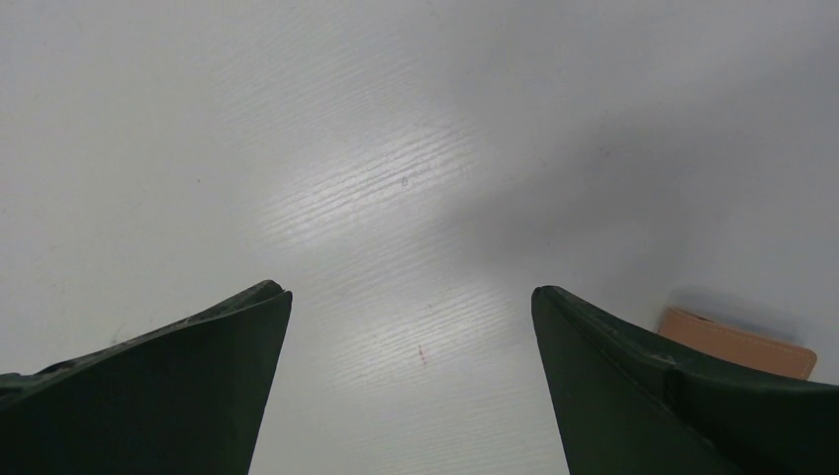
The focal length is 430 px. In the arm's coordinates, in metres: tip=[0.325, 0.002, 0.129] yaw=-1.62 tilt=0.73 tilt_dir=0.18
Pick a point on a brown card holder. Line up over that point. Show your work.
Brown card holder: pixel (761, 353)
Going straight down, the gripper lands at: (450, 233)
Gap right in the picture ≈ 0.169 m
Gap up in the picture ≈ -0.056 m
Picture right, in the arm's axes = (cos(yaw), sin(yaw)) = (cos(-1.62), sin(-1.62)) = (-0.049, -0.999)
Picture up, in the arm's axes = (-sin(yaw), cos(yaw)) = (0.999, -0.049)
Move = gap right × picture right + gap up × picture up = 0.169 × (-0.049, -0.999) + (-0.056) × (0.999, -0.049) = (-0.064, -0.166) m
Target = tip + move = (0.325, 0.002) + (-0.064, -0.166) = (0.261, -0.164) m
Distance to move = √((-0.064)² + (-0.166)²) = 0.178 m
Lined up to begin with (within 0.02 m)? 0.178 ≥ 0.02, so no
